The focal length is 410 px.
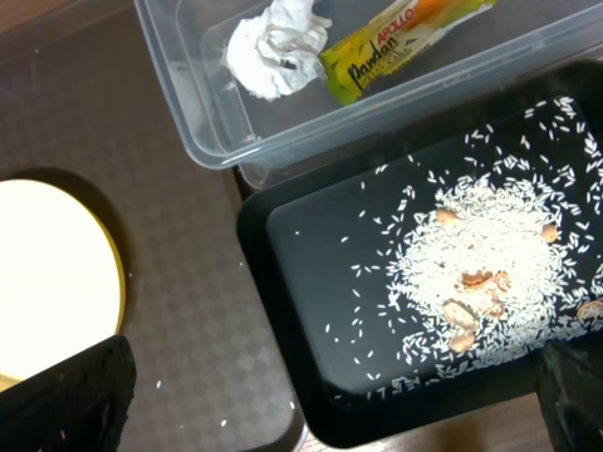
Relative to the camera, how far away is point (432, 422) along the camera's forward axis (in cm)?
25.9

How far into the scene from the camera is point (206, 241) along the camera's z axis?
0.336m

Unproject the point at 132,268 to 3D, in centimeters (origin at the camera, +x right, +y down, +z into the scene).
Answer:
(-14.0, 3.5, 35.1)

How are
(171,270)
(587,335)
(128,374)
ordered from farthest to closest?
(171,270) → (587,335) → (128,374)

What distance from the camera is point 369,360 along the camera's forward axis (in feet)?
1.008

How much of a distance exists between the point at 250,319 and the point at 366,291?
94 mm

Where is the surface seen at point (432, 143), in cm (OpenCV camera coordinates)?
(9.8, -6.1, 29.6)

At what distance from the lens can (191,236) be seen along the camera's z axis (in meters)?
0.339

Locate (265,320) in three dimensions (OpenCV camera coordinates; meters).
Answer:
(-0.027, 0.074, 0.323)

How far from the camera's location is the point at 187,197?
0.340 meters

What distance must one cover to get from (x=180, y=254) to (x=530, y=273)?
0.886 ft

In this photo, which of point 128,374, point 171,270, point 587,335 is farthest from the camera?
point 171,270

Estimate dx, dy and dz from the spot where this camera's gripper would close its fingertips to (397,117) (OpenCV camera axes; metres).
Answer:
(0.054, -0.103, 0.157)

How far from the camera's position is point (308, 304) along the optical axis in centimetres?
31.8

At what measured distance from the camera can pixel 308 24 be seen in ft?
0.904

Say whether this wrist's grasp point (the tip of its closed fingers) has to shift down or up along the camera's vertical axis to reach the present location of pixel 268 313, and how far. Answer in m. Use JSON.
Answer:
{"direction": "down", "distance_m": 0.029}

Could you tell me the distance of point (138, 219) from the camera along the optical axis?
351 millimetres

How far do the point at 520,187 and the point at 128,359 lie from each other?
0.278 meters

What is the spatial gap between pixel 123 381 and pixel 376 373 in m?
0.245

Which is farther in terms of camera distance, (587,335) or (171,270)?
(171,270)

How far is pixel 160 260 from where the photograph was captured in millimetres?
345

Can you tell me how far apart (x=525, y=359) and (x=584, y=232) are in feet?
0.327

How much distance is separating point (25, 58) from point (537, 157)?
1.432ft

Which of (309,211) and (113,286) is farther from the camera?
(113,286)

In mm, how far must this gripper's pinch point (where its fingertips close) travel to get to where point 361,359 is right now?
228

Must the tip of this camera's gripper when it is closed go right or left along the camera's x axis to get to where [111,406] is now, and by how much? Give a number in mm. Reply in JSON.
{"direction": "left", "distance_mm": 47}

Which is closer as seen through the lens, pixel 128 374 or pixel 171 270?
pixel 128 374
